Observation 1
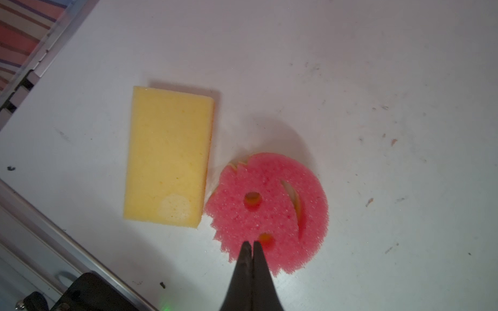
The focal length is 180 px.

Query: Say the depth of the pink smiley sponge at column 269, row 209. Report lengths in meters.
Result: Estimated at 0.156 meters.
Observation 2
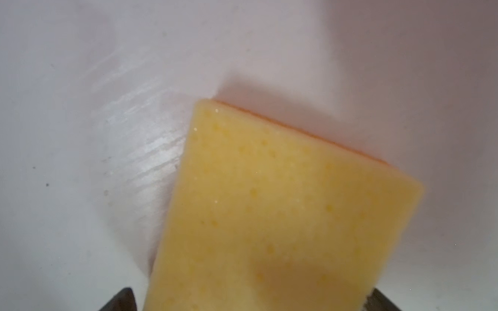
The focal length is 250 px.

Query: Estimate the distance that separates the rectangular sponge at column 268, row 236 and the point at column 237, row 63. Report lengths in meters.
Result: 0.053 meters
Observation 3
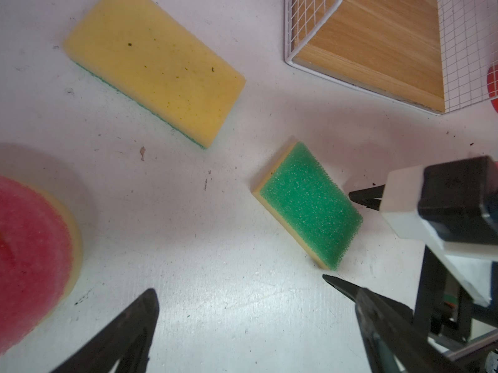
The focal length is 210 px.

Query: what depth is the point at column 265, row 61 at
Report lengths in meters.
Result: I'd estimate 0.222 meters.
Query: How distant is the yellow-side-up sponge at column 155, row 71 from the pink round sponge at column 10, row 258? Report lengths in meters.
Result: I get 0.139 meters.
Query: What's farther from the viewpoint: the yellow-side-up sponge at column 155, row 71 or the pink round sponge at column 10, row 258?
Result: The yellow-side-up sponge is deeper.
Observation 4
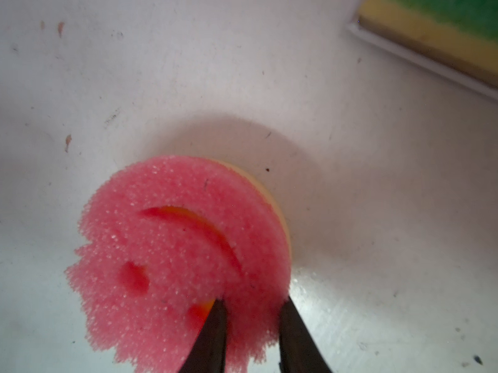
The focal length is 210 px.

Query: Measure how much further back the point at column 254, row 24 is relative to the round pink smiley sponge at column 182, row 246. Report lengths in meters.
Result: 0.025 meters farther.
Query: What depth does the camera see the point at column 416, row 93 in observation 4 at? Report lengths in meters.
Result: Looks like 0.105 meters.
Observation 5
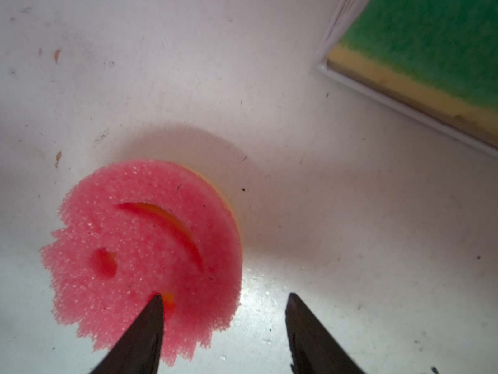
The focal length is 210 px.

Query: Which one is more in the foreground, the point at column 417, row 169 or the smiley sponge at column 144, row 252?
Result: Going with the smiley sponge at column 144, row 252.
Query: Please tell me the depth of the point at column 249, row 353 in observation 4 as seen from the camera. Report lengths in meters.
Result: Roughly 0.081 meters.
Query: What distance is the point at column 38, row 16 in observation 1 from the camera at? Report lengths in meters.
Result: I'd say 0.177 meters.
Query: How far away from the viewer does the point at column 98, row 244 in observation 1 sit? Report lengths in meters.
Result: It's about 0.189 meters away.
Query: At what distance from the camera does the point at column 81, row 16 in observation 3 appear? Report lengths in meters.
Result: About 0.164 meters.
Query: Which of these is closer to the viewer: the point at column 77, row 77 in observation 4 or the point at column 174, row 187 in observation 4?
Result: Closer: the point at column 174, row 187 in observation 4
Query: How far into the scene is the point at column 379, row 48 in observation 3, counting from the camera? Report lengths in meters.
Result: Its depth is about 0.273 meters.
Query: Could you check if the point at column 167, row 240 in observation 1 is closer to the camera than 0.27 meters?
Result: yes
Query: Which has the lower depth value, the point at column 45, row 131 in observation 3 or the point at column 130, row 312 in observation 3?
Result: It's the point at column 130, row 312 in observation 3.
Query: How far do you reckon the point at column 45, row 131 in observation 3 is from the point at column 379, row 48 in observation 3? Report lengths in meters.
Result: About 0.370 meters apart.
